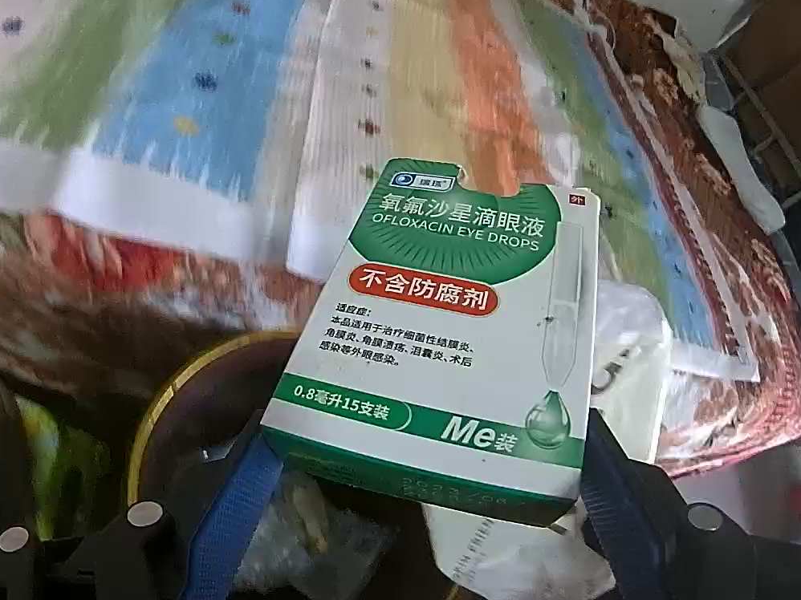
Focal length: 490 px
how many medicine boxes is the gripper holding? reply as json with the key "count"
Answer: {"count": 1}
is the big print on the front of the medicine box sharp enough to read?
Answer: yes, the big print is clear enough to read, even though the picture is a bit soft and grainy overall.
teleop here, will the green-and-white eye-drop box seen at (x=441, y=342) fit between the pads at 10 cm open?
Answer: Yes
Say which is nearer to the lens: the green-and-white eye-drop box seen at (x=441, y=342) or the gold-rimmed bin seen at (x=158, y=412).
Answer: The green-and-white eye-drop box
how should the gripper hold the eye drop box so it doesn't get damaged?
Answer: grip it gently by its two opposite sides, since thin cardboard can crush if squeezed too hard.
